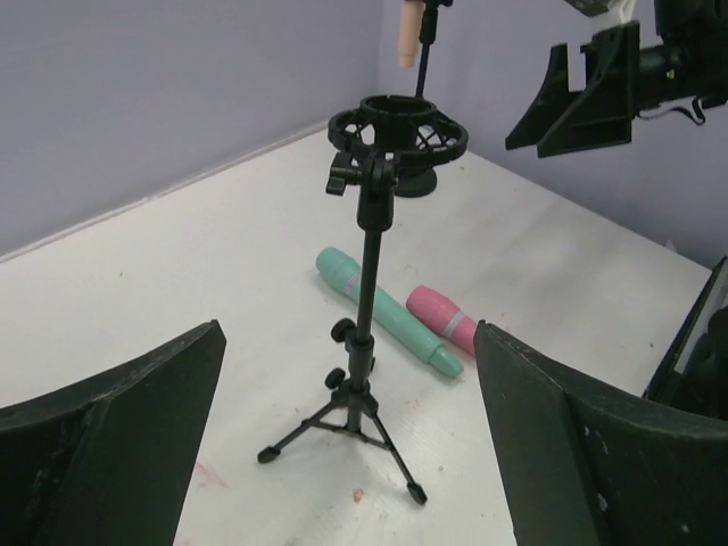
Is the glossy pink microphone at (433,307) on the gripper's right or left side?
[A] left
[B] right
[B]
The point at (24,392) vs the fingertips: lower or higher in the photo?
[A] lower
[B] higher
[A]
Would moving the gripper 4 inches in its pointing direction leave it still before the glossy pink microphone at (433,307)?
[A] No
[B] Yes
[B]
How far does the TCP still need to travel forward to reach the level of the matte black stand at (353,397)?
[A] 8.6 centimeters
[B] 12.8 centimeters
[A]
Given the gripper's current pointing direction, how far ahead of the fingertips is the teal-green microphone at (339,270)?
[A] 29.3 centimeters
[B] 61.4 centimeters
[A]
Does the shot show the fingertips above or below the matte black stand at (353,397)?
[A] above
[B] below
[A]
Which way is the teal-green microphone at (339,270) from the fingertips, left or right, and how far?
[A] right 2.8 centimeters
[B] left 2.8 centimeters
[B]
